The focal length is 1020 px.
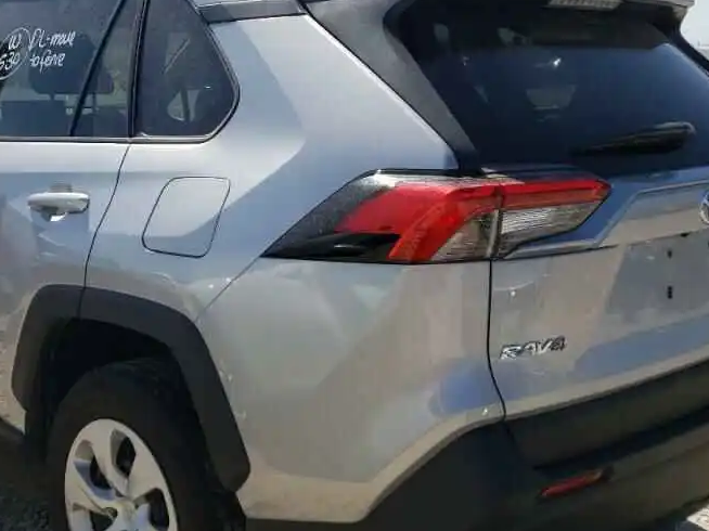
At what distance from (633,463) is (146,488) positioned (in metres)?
1.18

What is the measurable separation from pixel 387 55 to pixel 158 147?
2.19 feet

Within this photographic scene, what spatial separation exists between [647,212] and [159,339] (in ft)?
3.75

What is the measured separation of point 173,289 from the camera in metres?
2.34

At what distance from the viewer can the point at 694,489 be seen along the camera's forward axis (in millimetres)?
2416

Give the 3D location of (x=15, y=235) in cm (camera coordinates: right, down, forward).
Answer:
(-95, -8, 283)

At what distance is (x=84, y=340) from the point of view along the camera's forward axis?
2789 millimetres

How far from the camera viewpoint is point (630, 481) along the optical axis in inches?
87.0

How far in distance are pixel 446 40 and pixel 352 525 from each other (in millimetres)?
1077

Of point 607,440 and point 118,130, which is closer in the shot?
point 607,440

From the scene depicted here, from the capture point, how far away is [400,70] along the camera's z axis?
85.6 inches

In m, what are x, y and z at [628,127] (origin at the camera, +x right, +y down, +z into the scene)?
(0.64, -0.32, 2.40)

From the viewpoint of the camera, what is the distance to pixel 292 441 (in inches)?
85.3

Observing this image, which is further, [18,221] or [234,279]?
[18,221]

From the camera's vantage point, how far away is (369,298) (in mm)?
2035

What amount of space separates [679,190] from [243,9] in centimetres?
111

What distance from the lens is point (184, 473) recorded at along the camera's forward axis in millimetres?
2391

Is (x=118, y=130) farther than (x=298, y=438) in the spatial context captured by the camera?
Yes

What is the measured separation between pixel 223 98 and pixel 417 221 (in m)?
0.70

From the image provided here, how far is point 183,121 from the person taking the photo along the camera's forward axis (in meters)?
2.54

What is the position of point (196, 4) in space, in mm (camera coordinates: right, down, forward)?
(-403, -664, 2598)
